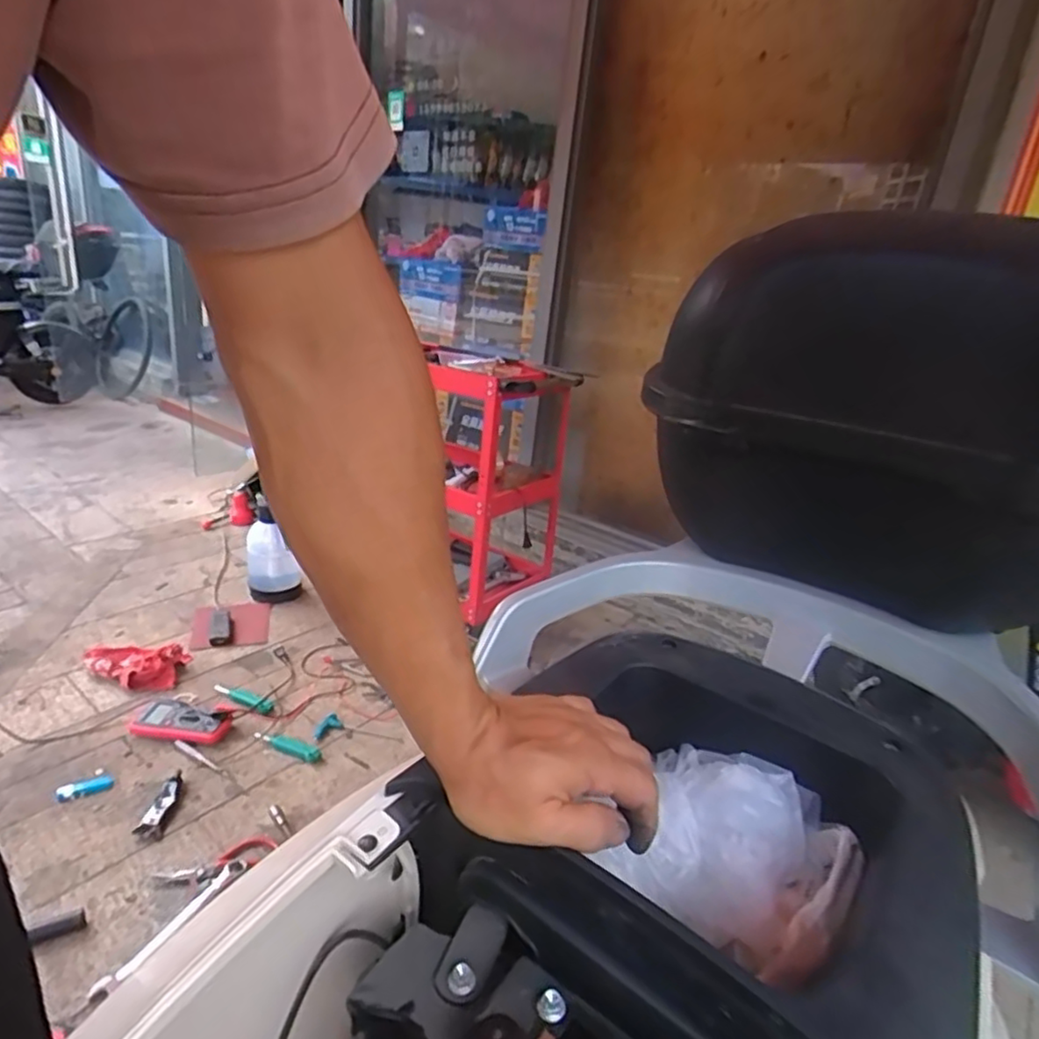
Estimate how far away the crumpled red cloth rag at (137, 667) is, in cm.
147.1
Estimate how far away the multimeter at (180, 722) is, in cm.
132.7
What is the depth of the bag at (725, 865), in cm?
41.7
